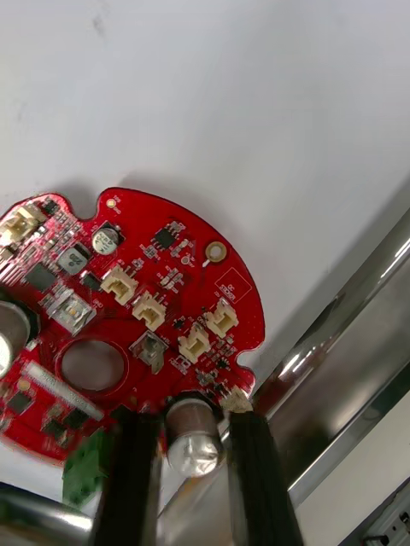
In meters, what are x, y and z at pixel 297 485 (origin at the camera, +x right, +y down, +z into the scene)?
(0.034, 0.074, 0.111)

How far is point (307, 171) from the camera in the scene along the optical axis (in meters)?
0.108

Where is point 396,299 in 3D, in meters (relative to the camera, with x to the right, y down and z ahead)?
(0.068, 0.012, 0.113)

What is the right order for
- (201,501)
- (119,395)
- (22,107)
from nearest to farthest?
(22,107), (119,395), (201,501)

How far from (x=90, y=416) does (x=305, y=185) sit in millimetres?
103

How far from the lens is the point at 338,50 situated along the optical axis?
0.098 m

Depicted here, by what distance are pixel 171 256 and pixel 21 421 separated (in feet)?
0.238

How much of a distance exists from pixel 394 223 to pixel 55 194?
0.376 feet

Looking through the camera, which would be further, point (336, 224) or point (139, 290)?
point (336, 224)

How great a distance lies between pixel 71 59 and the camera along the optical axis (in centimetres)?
8.5

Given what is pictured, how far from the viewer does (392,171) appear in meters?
0.115

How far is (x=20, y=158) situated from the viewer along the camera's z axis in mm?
89

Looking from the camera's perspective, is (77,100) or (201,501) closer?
(77,100)

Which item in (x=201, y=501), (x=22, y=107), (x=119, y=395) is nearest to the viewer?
(x=22, y=107)

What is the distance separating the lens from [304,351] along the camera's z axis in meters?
0.126

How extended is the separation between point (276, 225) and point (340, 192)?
0.025m

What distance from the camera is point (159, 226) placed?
0.294ft

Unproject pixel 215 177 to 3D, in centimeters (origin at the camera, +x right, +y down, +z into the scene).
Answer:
(0.6, -2.6, 10.2)

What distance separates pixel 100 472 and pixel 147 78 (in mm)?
108

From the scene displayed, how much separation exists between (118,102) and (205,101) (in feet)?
0.079

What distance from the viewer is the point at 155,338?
102 mm

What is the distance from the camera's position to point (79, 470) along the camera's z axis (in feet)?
0.326
